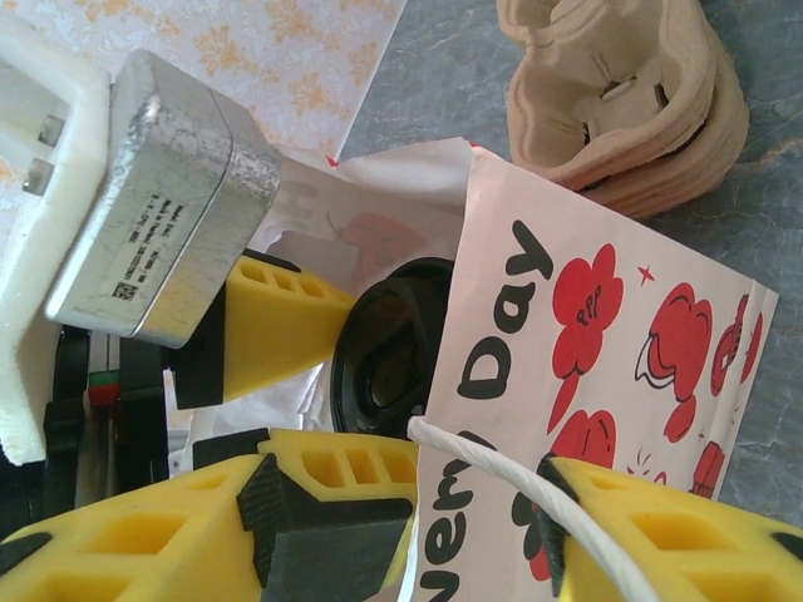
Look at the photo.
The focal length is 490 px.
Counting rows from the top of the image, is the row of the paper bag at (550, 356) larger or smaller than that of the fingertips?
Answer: Smaller
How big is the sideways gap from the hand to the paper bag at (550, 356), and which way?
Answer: 39 mm to the right
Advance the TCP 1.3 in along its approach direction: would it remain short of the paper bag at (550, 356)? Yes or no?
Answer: Yes
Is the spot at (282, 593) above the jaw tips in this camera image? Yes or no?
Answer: No
